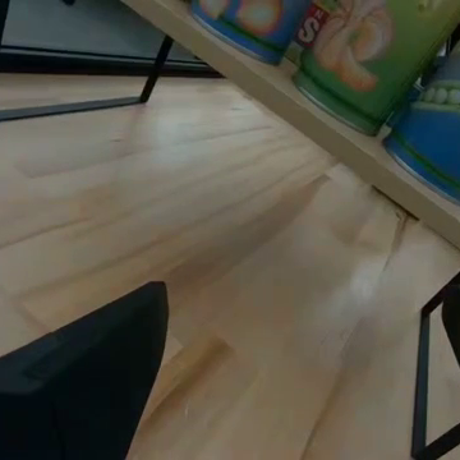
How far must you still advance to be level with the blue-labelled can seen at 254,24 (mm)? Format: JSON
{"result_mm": 166}

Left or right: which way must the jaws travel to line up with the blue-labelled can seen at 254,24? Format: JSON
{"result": "left"}

